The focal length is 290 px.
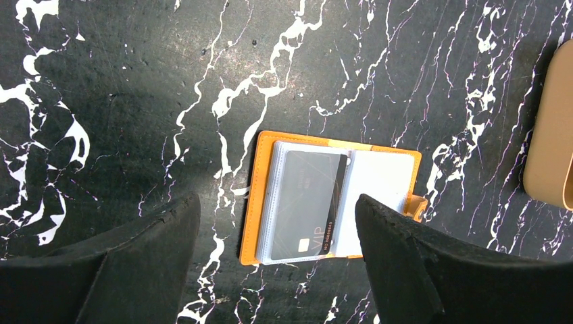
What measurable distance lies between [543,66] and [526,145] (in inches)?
3.46

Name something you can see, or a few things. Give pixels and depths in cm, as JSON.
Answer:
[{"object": "open card holder", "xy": [255, 203], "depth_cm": 21.7}]

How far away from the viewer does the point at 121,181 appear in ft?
0.599

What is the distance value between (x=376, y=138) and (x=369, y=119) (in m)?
0.019

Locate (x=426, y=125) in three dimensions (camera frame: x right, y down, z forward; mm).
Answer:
(135, -37, 270)

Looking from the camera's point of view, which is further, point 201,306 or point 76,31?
point 201,306

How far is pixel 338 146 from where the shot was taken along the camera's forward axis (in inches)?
9.20

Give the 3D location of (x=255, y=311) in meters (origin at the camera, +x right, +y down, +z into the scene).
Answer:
(-0.022, 0.124, 0.246)

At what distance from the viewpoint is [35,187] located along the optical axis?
166 mm

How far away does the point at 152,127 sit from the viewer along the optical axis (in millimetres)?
182

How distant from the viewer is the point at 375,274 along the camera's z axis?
119mm

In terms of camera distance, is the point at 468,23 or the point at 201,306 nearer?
the point at 201,306

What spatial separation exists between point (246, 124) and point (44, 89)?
11.6 centimetres

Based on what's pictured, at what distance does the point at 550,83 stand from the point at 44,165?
0.454 m

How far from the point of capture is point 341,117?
0.233 metres

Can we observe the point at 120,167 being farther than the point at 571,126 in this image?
No

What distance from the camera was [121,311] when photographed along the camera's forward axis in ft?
0.254

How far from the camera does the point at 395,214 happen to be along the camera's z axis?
0.112 m
